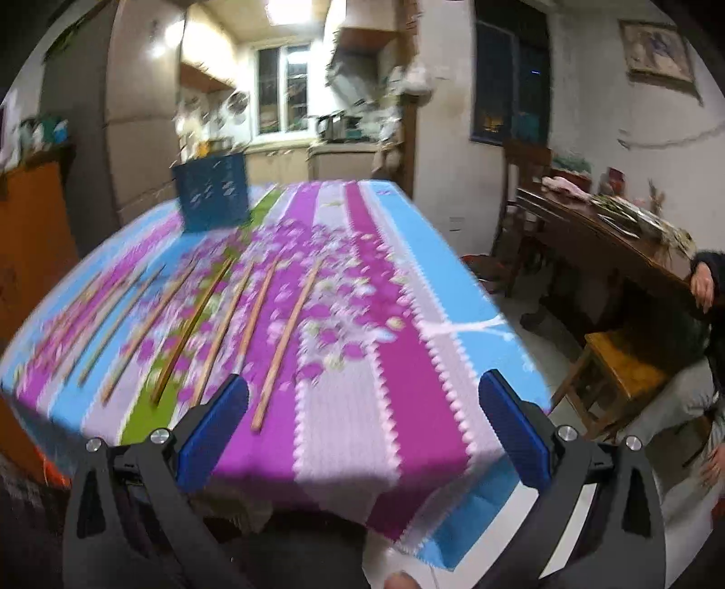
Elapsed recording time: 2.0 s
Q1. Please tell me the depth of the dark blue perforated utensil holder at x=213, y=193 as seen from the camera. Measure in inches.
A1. 16.4 in

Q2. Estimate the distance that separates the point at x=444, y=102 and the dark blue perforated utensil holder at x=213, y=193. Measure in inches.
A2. 59.1 in

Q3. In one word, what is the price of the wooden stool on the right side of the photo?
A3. Unknown

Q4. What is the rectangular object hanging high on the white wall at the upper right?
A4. A framed picture

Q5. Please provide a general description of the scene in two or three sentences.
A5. The view shows an indoor room with a table covered by a colourful striped cloth, on which several slender sticks and a blue container rest. A kitchen area with cabinets and a window is visible in the background, while a wooden table and part of a seated person appear on the right. Two dark gripper fingers with blue pads extend into the foreground.

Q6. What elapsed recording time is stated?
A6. The stated elapsed recording time is 2.0 s.

